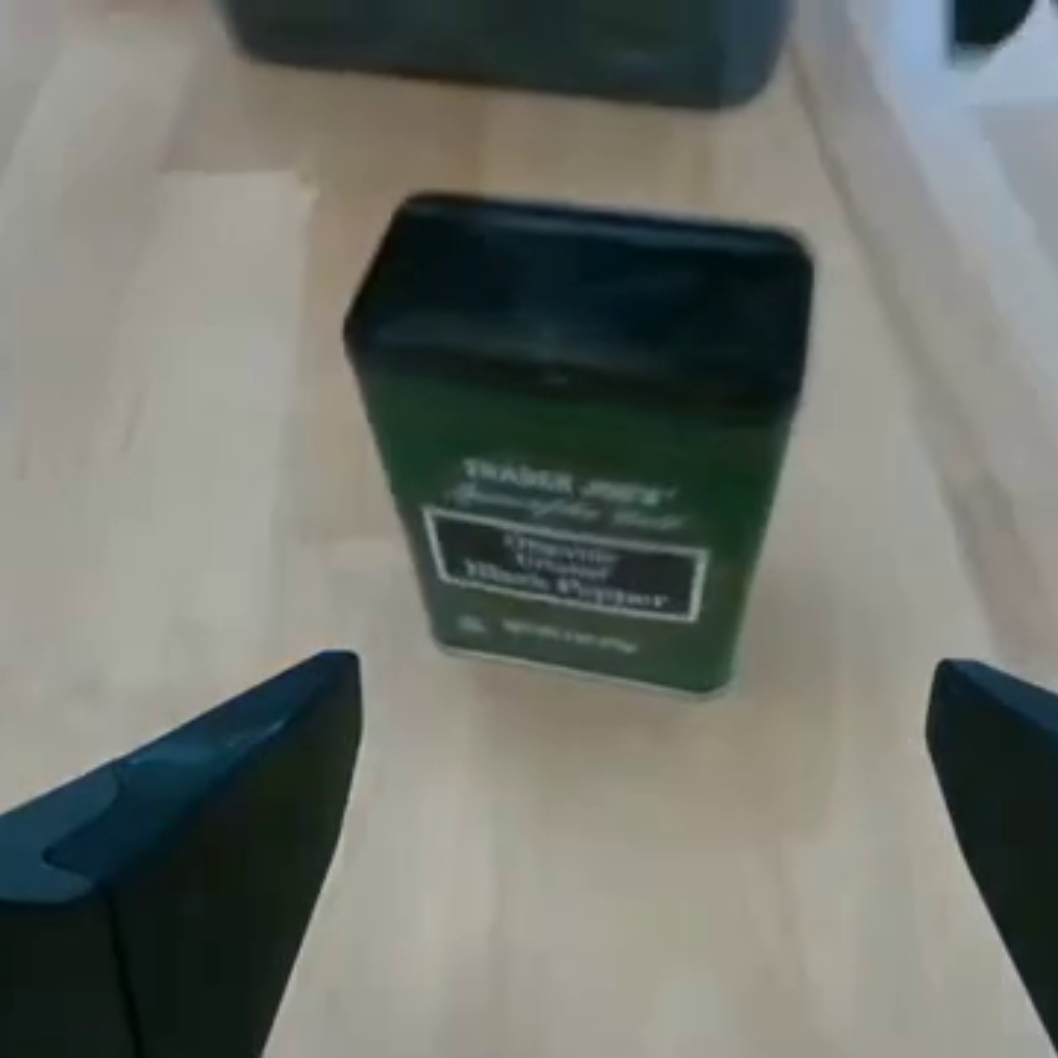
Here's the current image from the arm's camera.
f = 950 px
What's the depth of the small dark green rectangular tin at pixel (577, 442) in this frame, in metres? Approximately 0.122 metres.
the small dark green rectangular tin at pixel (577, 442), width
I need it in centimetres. 5.5 centimetres wide.
